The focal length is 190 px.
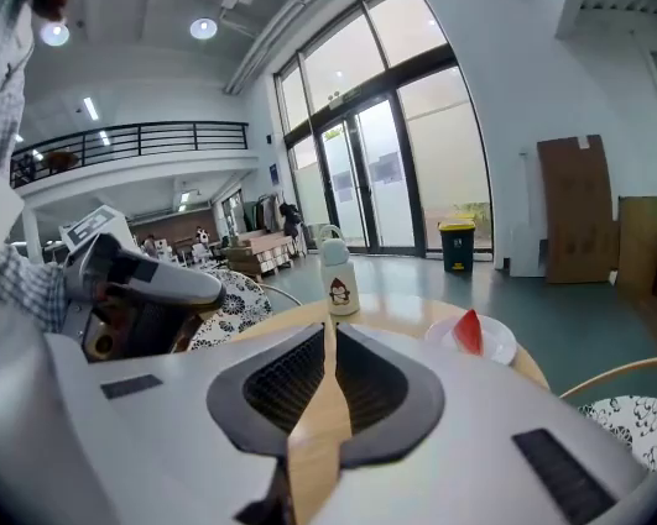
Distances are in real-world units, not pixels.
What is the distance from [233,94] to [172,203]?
4.454 metres

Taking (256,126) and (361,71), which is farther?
(256,126)

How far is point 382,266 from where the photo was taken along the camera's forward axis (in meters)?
2.538

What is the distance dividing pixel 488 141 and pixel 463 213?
0.884 meters

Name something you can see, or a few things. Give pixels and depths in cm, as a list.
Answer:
- slice [469,329]: 23.9 cm

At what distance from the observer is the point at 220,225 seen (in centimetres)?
687.8

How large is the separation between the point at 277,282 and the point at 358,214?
1.682 metres

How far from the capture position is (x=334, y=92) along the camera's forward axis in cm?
226.9

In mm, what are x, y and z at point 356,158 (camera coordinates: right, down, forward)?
(444, -1596, 2588)

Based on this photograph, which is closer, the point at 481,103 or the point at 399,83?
the point at 481,103

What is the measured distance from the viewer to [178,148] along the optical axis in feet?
9.617

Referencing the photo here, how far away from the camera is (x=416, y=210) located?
2.283 m

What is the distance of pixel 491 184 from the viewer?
1.406 metres

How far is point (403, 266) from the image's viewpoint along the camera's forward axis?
2.389 m

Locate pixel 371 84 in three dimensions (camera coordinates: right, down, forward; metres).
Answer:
(0.621, -2.483, 1.892)

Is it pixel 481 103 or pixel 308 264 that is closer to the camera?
pixel 481 103

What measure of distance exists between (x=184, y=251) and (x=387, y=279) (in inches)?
304.09

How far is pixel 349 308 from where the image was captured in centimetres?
43.6
